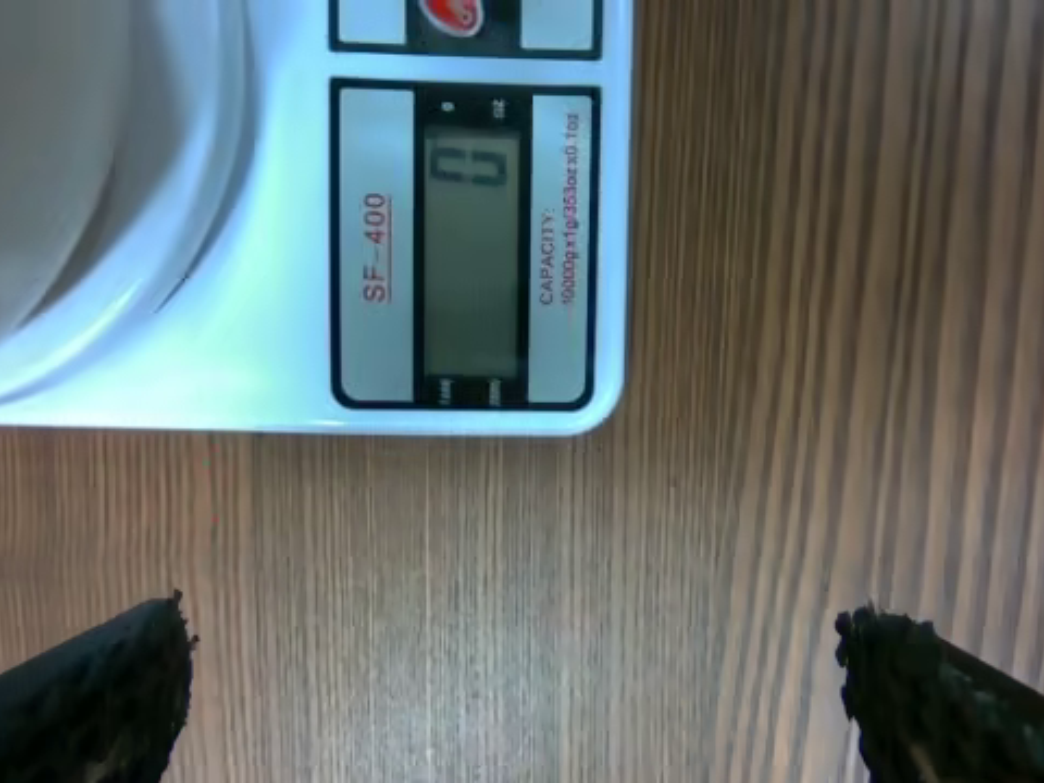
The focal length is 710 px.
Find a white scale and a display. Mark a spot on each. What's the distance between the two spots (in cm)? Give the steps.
White scale: pixel (346, 272), depth: about 14.8 cm
Display: pixel (473, 188), depth: about 14.7 cm
Gap in the image plane: about 3.2 cm
Depth gap = 14.8 - 14.7 = 0.1 cm
Distance = sqrt(gap in the image plane^2 + depth gap^2) = sqrt(3.2^2 + 0.1^2) = 3.2 cm
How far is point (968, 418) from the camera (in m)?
0.165
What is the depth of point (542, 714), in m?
0.179
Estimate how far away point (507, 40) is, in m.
0.145
